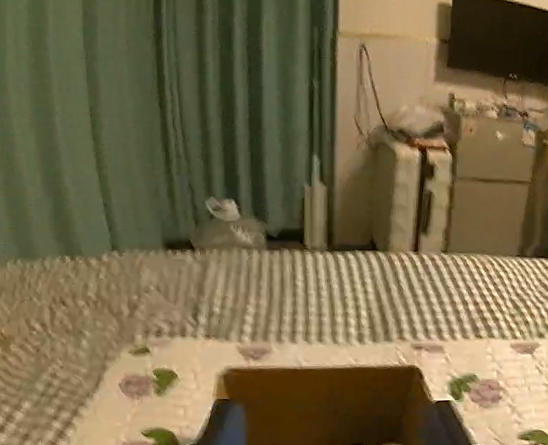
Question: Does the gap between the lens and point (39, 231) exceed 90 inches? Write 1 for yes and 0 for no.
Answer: 0

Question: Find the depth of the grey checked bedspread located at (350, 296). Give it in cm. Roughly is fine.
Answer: 66 centimetres

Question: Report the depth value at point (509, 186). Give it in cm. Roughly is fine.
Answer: 192 centimetres

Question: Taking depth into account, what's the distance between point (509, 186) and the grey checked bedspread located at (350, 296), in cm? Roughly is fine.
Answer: 165 centimetres

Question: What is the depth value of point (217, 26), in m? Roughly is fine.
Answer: 2.22 metres

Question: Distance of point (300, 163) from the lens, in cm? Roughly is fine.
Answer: 244 centimetres

